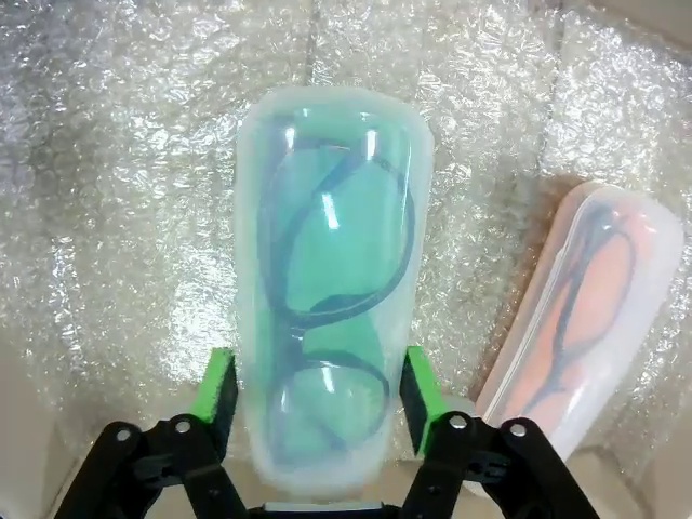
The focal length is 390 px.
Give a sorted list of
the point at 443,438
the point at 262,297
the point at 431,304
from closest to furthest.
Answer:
the point at 443,438 < the point at 262,297 < the point at 431,304

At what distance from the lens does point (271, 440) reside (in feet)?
0.43

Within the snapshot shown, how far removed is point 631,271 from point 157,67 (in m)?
0.20

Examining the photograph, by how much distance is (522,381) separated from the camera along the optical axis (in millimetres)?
151

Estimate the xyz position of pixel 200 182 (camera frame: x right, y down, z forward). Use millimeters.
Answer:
(-54, -31, 135)

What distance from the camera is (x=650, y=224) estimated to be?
0.12 meters

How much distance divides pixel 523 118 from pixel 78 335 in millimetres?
224

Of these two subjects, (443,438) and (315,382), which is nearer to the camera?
(443,438)

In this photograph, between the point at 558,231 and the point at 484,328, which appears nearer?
the point at 558,231

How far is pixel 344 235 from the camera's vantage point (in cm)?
11.0

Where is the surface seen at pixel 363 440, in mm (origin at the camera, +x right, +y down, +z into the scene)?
(6, 63, 133)

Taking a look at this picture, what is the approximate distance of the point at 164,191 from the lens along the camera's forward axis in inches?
5.35

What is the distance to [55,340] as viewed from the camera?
0.16 metres

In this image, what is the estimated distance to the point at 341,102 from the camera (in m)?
0.10

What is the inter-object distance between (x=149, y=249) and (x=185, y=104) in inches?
2.37

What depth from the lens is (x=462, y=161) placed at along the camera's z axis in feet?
0.44

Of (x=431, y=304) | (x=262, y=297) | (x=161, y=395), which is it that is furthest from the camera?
(x=161, y=395)

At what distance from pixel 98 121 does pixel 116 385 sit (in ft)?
0.44

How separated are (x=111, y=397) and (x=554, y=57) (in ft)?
0.87

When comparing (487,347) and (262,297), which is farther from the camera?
(487,347)

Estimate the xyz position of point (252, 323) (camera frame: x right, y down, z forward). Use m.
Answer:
(-0.030, 0.018, 0.120)

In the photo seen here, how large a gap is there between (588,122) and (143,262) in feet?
0.62

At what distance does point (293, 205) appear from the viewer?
10.7 cm
